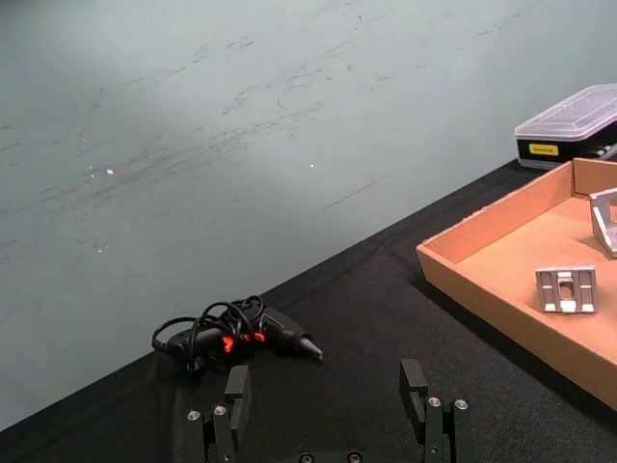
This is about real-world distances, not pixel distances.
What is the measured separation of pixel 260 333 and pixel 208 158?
0.393 metres

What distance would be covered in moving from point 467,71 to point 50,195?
79.1 cm

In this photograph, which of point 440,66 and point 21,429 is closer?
point 21,429

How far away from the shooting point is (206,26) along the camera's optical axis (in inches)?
23.49

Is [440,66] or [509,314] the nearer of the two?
[509,314]

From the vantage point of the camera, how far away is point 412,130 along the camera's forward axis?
2.497 feet

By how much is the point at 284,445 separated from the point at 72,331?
0.581m

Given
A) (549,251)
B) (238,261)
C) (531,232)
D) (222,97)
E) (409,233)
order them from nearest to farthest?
(549,251) < (531,232) < (409,233) < (222,97) < (238,261)

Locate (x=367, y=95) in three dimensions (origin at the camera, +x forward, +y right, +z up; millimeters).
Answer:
(710, 108, 245)

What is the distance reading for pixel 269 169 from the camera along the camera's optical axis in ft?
2.284

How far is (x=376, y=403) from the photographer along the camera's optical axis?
26.8cm

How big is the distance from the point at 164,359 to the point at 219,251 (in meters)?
0.325

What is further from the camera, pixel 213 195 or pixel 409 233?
pixel 213 195

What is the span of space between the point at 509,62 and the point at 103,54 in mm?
761

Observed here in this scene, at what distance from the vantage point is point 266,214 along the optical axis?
0.721 metres

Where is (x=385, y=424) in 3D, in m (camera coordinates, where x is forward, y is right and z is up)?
(0.251, 0.050, -0.132)

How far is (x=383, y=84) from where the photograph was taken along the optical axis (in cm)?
71.3

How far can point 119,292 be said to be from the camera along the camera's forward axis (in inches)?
26.79

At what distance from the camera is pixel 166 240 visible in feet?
2.224

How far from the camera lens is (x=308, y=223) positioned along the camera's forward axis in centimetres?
75.5

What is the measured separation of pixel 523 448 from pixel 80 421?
1.258ft

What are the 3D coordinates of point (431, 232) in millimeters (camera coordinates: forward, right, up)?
(436, 139, -8)

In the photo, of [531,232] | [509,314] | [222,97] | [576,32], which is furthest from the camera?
[576,32]
